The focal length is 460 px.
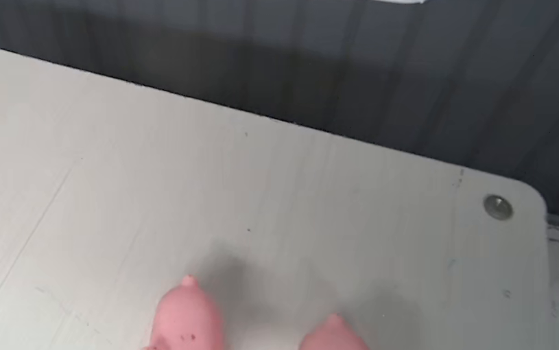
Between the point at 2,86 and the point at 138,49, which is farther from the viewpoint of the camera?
the point at 138,49

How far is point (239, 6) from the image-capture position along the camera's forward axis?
1.774 feet

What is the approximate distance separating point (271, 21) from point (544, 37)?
25.4 centimetres

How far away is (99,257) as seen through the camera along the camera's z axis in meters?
0.228

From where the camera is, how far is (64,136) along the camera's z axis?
267 millimetres

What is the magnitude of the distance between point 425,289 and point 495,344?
3.0 cm

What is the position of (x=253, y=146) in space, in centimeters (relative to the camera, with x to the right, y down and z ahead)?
(-1.7, -1.6, 27.8)

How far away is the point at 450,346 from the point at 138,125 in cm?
18.6

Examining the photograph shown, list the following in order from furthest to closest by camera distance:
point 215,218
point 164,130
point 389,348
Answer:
point 164,130 > point 215,218 > point 389,348

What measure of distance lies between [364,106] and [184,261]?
1.454 ft

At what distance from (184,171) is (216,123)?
3.8cm

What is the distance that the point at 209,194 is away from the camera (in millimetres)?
257

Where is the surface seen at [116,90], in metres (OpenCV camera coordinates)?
(-0.108, -0.053, 0.292)

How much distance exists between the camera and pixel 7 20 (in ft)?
2.007

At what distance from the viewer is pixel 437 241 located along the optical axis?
25.8 centimetres

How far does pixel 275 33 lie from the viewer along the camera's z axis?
1.849 feet

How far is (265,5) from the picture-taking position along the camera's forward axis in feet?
1.757

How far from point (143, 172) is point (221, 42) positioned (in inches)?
14.28

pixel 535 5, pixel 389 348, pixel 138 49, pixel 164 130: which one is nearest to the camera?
pixel 389 348

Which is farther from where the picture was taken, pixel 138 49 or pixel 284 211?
pixel 138 49

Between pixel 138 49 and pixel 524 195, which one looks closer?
pixel 524 195

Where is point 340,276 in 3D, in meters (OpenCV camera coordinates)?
(0.025, 0.044, 0.242)

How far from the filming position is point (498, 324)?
0.787 feet
